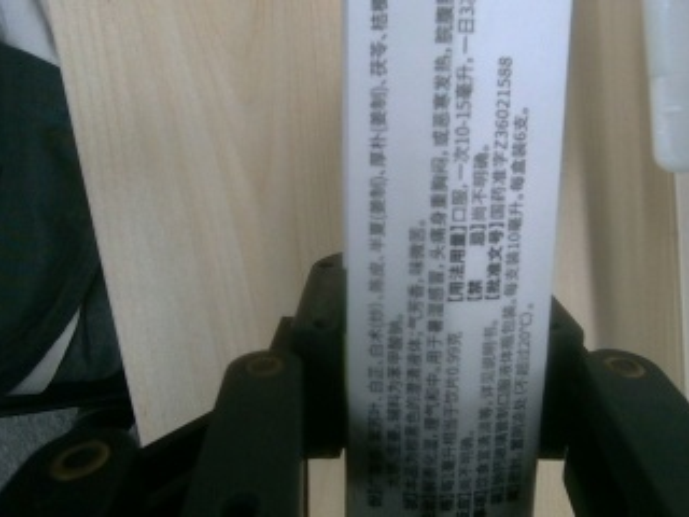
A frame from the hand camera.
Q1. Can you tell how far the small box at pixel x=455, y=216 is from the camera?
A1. 6.5 cm

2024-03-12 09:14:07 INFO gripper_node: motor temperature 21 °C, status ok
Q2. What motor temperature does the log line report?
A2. The log line reports a motor temperature of 21 °C.

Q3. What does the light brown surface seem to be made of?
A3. It seems to be made of wood, or something with a wood-grain finish.

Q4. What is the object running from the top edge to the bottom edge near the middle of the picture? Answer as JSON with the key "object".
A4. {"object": "white box with printed Chinese text"}

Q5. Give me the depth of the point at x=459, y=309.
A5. 6.7 cm

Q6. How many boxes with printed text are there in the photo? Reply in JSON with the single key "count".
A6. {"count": 1}

